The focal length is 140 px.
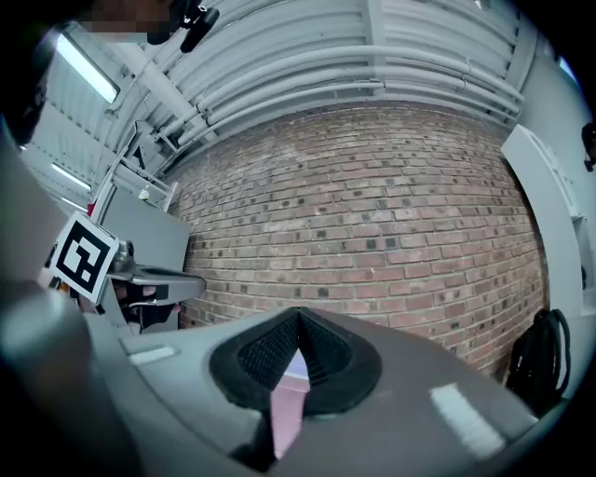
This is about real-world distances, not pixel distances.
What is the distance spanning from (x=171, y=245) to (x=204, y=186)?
57.6 cm

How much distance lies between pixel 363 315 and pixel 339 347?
1.610 ft

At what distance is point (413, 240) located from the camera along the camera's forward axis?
0.464 meters

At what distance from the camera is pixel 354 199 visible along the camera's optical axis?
1.925 feet

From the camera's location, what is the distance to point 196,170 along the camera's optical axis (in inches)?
45.13

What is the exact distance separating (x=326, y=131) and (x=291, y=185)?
0.478m

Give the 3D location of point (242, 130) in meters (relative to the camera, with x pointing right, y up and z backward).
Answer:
(-0.529, 1.042, -1.110)

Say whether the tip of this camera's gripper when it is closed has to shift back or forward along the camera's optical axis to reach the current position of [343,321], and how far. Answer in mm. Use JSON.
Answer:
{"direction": "back", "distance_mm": 25}

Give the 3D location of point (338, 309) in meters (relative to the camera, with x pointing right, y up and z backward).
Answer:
(0.151, -0.262, -0.477)

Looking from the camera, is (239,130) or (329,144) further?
(239,130)

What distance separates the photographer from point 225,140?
1.154 m

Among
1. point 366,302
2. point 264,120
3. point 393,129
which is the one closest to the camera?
point 366,302

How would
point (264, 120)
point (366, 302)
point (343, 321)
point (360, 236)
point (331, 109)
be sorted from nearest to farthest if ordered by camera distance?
point (343, 321) < point (366, 302) < point (360, 236) < point (331, 109) < point (264, 120)

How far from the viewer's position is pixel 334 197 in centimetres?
61.7

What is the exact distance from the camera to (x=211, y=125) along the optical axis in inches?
38.18

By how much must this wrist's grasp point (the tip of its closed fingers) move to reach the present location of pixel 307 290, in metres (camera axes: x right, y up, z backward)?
(0.047, -0.148, -0.425)

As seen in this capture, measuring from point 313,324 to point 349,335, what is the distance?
0.027m

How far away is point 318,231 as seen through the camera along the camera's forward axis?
0.592m

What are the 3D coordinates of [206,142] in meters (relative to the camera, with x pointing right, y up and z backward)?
(-1.105, 1.175, -1.329)

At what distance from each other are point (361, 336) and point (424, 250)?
59.7cm

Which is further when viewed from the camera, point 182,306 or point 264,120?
point 264,120

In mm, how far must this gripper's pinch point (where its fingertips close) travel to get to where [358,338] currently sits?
60

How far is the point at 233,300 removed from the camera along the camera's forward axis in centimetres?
60.8

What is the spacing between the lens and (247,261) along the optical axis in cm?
64.9

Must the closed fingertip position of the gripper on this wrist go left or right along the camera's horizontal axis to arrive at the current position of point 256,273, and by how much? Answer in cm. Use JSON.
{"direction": "left", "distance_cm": 17.9}

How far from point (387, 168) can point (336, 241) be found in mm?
465

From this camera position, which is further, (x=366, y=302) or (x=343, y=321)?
(x=366, y=302)
